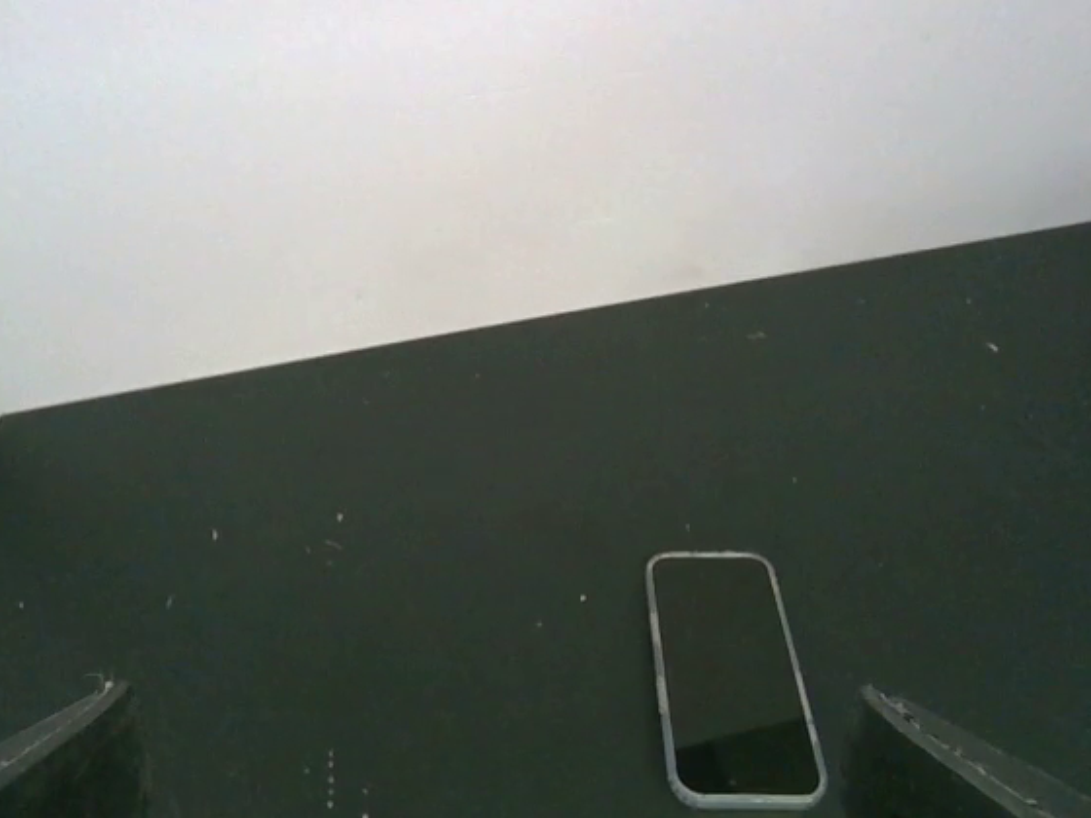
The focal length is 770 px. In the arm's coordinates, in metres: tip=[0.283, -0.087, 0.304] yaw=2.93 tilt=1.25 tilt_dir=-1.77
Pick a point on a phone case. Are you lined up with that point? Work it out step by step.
Phone case: at (762, 803)
Spot straight below the gripper: below the image
Offset right in the image ≈ 0.114 m
Offset up in the image ≈ 0.107 m
Image right, in the arm's axes = (cos(yaw), sin(yaw)) = (cos(2.93), sin(2.93)) = (-0.978, 0.210)
Image up, in the arm's axes = (-sin(yaw), cos(yaw)) = (-0.210, -0.978)
Move = offset right × image right + offset up × image up = 0.114 × (-0.978, 0.210) + 0.107 × (-0.210, -0.978) = (-0.134, -0.081) m
Target = tip + move = (0.283, -0.087) + (-0.134, -0.081) = (0.149, -0.168) m
Distance to move = √((-0.134)² + (-0.081)²) = 0.157 m
Lined up (within 0.02 m)? 0.157 ≥ 0.02, so no
